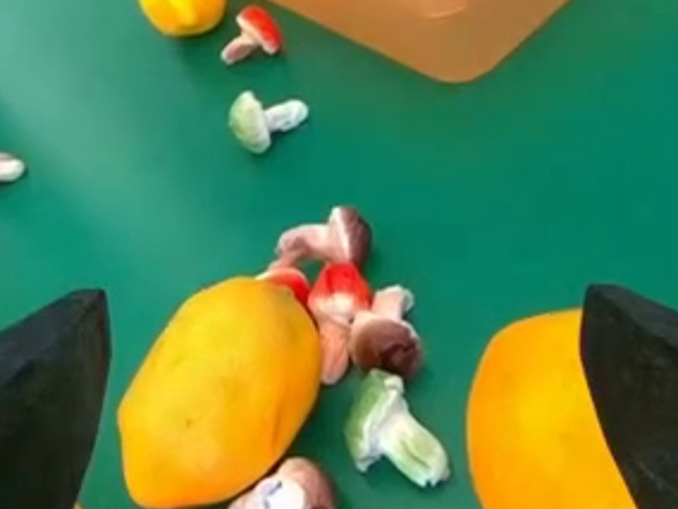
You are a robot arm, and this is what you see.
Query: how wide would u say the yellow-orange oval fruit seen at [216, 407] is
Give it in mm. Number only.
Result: 53
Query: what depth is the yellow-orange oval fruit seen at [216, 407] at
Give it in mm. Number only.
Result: 233
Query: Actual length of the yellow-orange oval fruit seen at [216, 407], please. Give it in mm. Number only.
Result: 78
